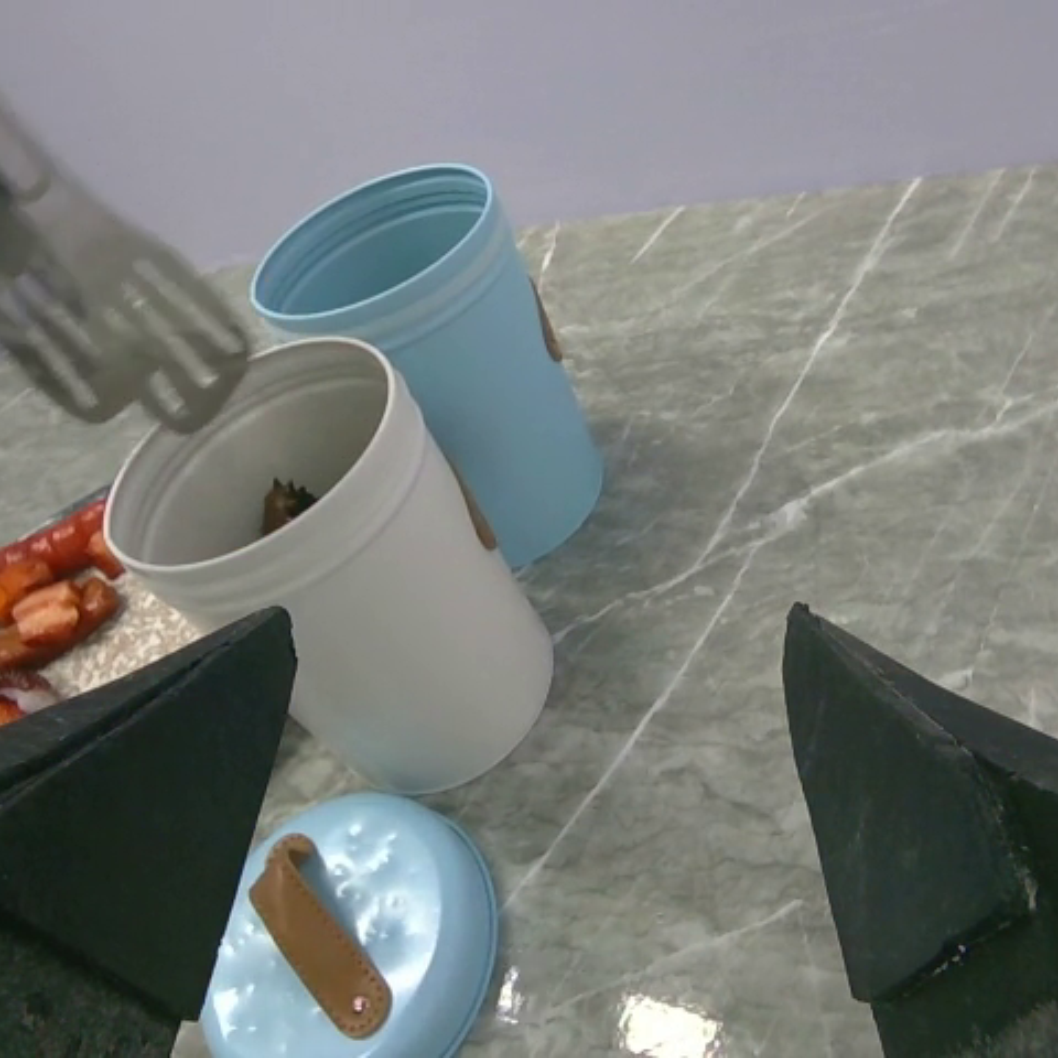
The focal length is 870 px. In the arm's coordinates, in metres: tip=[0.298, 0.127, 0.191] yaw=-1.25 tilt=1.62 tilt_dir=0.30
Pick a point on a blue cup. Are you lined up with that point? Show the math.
Blue cup: pixel (406, 247)
Where the gripper would land if it went straight down: (735, 955)
Error right in the image ≈ -0.092 m
Error up in the image ≈ 0.277 m
Image right, in the arm's axes = (cos(yaw), sin(yaw)) = (cos(-1.25), sin(-1.25)) = (0.315, -0.949)
Image up, in the arm's axes = (-sin(yaw), cos(yaw)) = (0.949, 0.315)
Move = error right × image right + error up × image up = -0.092 × (0.315, -0.949) + 0.277 × (0.949, 0.315) = (0.234, 0.175) m
Goal = tip + move = (0.298, 0.127) + (0.234, 0.175) = (0.532, 0.302) m
Length of the move = √(0.234² + 0.175²) = 0.292 m
Lined up (within 0.02 m)? 0.292 ≥ 0.02, so no
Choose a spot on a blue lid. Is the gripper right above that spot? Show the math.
Blue lid: pixel (397, 871)
Where the gripper would land if it went straight down: (735, 955)
Error right in the image ≈ -0.110 m
Error up in the image ≈ 0.030 m
Image right, in the arm's axes = (cos(yaw), sin(yaw)) = (cos(-1.25), sin(-1.25)) = (0.315, -0.949)
Image up, in the arm's axes = (-sin(yaw), cos(yaw)) = (0.949, 0.315)
Move = error right × image right + error up × image up = -0.110 × (0.315, -0.949) + 0.030 × (0.949, 0.315) = (-0.006, 0.114) m
Goal = tip + move = (0.298, 0.127) + (-0.006, 0.114) = (0.292, 0.241) m
Length of the move = √((-0.006)² + 0.114²) = 0.114 m
Lined up (within 0.02 m)? 0.114 ≥ 0.02, so no
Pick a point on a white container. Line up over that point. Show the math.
White container: pixel (422, 640)
Where the gripper would land if it went straight down: (735, 955)
Error right in the image ≈ -0.081 m
Error up in the image ≈ 0.086 m
Image right, in the arm's axes = (cos(yaw), sin(yaw)) = (cos(-1.25), sin(-1.25)) = (0.315, -0.949)
Image up, in the arm's axes = (-sin(yaw), cos(yaw)) = (0.949, 0.315)
Move = error right × image right + error up × image up = -0.081 × (0.315, -0.949) + 0.086 × (0.949, 0.315) = (0.056, 0.104) m
Goal = tip + move = (0.298, 0.127) + (0.056, 0.104) = (0.354, 0.231) m
Length of the move = √(0.056² + 0.104²) = 0.118 m
Lined up already (within 0.02 m)? 0.118 ≥ 0.02, so no
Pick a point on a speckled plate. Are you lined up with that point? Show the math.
Speckled plate: pixel (146, 629)
Where the gripper would land if it went straight down: (735, 955)
Error right in the image ≈ -0.289 m
Error up in the image ≈ 0.183 m
Image right, in the arm's axes = (cos(yaw), sin(yaw)) = (cos(-1.25), sin(-1.25)) = (0.315, -0.949)
Image up, in the arm's axes = (-sin(yaw), cos(yaw)) = (0.949, 0.315)
Move = error right × image right + error up × image up = -0.289 × (0.315, -0.949) + 0.183 × (0.949, 0.315) = (0.083, 0.332) m
Goal = tip + move = (0.298, 0.127) + (0.083, 0.332) = (0.381, 0.459) m
Length of the move = √(0.083² + 0.332²) = 0.342 m
Lined up (within 0.02 m)? 0.342 ≥ 0.02, so no
